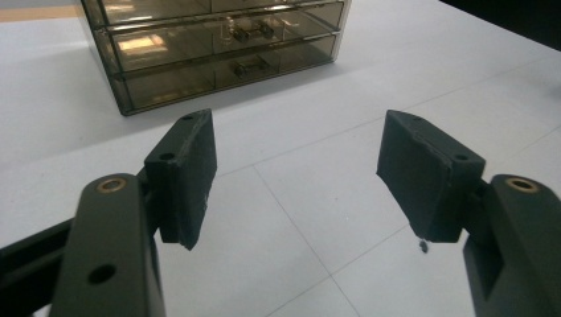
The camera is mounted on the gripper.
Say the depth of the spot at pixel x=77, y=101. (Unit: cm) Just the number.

23.4

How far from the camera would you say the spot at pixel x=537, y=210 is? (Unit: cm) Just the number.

6.3

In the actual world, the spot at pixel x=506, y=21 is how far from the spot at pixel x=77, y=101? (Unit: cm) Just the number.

72.5

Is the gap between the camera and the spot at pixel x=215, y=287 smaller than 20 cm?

Yes.

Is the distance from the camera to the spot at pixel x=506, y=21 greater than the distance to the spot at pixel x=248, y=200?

Yes.

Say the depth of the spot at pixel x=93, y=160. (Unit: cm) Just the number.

19.4

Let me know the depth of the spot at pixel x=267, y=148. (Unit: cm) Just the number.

22.3

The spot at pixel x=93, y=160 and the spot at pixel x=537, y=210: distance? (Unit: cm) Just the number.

22.6

